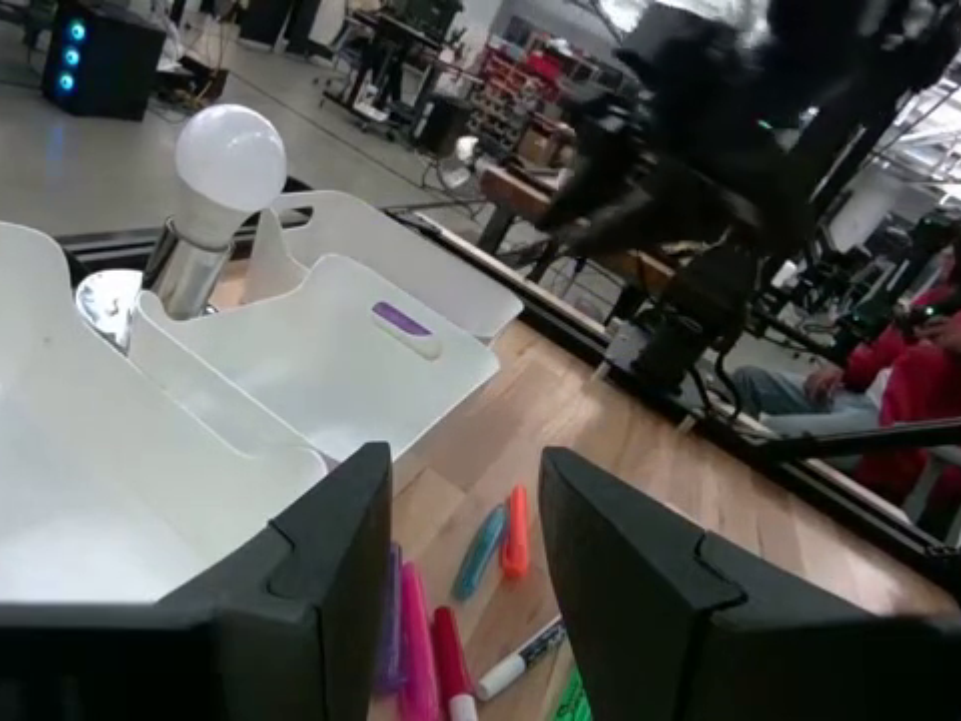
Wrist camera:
**How much approach distance remains between the fingertips and the white bulb at (229, 149)?
[1] 249 mm [2] 399 mm [3] 156 mm [4] 638 mm**
1

**Quick one: gripper-relative move to the teal marker at (487, 539), all three components?
[1] left: 29 mm, up: 170 mm, forward: 227 mm [2] left: 29 mm, down: 170 mm, forward: 227 mm [3] right: 29 mm, up: 170 mm, forward: 227 mm [4] right: 29 mm, down: 170 mm, forward: 227 mm**
4

**how far left-right is the white bulb at (229, 149) relative to the hand
[1] left: 108 mm [2] right: 108 mm**
1

